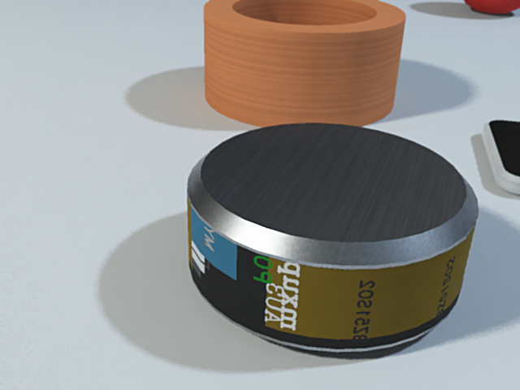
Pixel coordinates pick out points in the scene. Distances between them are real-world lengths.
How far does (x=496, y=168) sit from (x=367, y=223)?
0.407ft

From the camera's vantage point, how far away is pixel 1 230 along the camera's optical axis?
21.1 centimetres

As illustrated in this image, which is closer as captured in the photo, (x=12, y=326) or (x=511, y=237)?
(x=12, y=326)

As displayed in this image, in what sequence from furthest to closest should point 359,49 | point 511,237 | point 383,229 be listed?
point 359,49 → point 511,237 → point 383,229

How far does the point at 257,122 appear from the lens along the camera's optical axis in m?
0.30

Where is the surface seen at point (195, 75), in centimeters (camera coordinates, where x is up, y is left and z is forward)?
(7.2, 3.9, 37.0)

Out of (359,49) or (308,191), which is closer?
(308,191)

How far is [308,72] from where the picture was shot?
0.930ft

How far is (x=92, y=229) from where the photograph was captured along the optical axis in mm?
213

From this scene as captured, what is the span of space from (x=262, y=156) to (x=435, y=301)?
2.61 inches

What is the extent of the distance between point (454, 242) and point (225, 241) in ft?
0.19

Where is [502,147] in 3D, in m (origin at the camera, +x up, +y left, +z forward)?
(0.021, -0.106, 0.267)

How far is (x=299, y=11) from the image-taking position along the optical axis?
1.177 ft

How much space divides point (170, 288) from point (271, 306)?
0.04m

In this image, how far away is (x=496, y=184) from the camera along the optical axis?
254 mm

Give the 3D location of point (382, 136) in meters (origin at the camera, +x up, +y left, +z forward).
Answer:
(0.019, -0.041, 0.204)

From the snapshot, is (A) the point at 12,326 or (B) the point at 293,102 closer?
(A) the point at 12,326

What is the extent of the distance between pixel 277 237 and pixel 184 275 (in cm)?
5.3

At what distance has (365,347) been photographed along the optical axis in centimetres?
15.7

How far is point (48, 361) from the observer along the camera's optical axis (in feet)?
0.52

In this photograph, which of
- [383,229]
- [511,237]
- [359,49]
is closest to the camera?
[383,229]

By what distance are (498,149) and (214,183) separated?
15.1 centimetres

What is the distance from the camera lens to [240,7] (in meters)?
0.34
